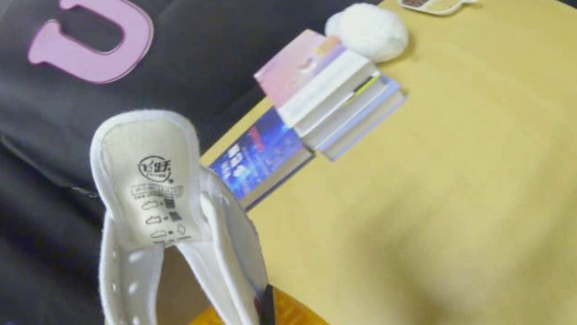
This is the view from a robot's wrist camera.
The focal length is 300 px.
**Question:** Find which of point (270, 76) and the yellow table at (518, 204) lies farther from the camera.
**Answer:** point (270, 76)

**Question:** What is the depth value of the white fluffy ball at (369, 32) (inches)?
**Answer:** 17.4 inches

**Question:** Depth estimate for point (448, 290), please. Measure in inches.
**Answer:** 10.3 inches

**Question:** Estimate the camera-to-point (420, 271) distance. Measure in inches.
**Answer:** 11.6 inches

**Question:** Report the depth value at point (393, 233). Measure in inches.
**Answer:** 13.5 inches

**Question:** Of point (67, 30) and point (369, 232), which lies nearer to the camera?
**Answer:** point (369, 232)

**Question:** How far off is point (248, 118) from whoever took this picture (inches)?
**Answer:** 28.6 inches

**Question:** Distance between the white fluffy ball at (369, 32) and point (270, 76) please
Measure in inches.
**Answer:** 8.5 inches

